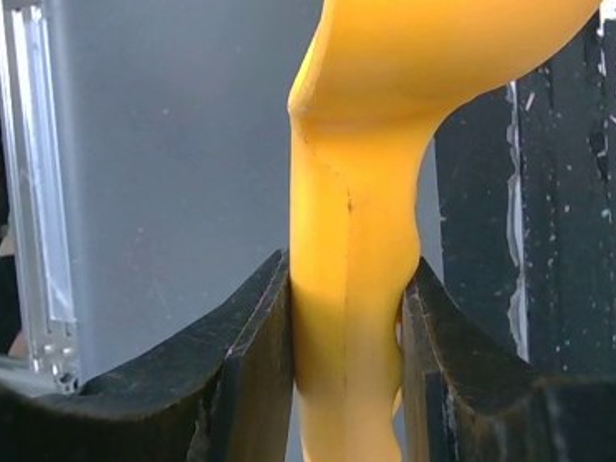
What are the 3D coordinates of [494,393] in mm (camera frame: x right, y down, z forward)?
(20, 18, 71)

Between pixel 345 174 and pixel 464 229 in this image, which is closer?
pixel 345 174

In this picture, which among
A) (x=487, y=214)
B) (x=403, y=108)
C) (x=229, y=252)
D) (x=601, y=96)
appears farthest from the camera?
(x=229, y=252)

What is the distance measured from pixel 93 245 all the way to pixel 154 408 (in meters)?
0.595

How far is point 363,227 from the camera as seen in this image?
114 millimetres

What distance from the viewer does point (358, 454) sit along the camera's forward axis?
0.142m

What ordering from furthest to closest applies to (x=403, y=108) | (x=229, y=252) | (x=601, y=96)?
1. (x=229, y=252)
2. (x=601, y=96)
3. (x=403, y=108)

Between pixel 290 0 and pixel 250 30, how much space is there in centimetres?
4.1

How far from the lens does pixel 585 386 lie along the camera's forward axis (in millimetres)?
33

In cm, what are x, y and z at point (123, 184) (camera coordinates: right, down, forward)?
(-16.1, -4.2, 58.9)

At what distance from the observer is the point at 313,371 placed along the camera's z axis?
0.131 meters

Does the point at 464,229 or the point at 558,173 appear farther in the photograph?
the point at 464,229

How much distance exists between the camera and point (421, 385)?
0.080 metres

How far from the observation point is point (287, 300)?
0.122 meters

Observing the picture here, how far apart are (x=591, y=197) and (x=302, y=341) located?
0.295 meters

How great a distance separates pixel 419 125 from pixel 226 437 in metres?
0.057

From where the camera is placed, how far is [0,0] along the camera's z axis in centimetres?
65.0

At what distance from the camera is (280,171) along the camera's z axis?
1.606ft

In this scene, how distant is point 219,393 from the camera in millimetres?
76

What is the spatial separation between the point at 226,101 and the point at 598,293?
12.01 inches

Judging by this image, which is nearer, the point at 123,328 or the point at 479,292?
the point at 479,292

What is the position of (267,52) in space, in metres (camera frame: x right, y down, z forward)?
(-0.030, -0.133, 0.480)

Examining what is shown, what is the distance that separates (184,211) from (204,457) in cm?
49.3
